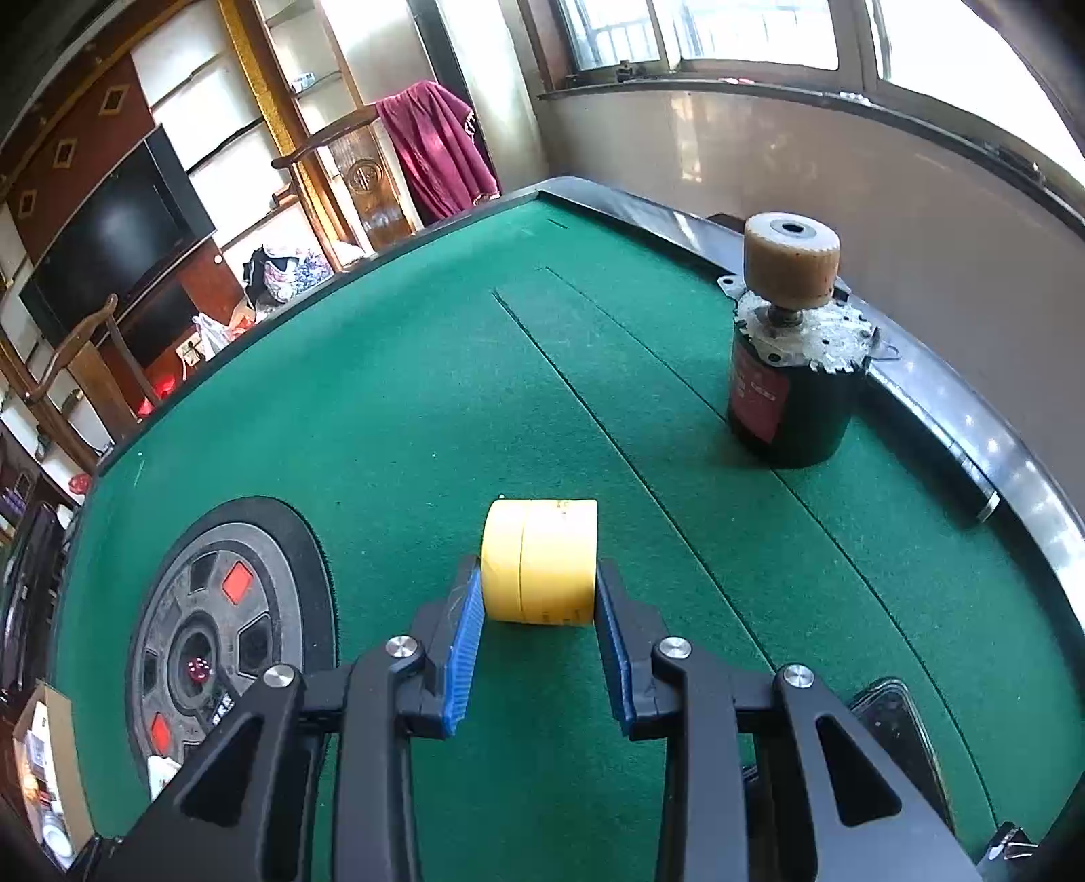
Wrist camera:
A scanner reads this picture one horizontal line at a time, beginning with the top line. Which of the black motor or the yellow roll does it reach first?

The black motor

In normalised coordinates running from -1 at the right edge to +1 at the left edge, is the tan wheel's horizontal coordinate negative or positive?

Negative

If you traced a finger across the picture starting from its right side, would it hit the yellow roll after the black motor?

Yes

Would moving the yellow roll a bit to the right, as the camera sees it, bring it sideways closer to the tan wheel?

Yes

If you faced the camera, which of your ears, left or right, would be nearer to the black motor?

Left

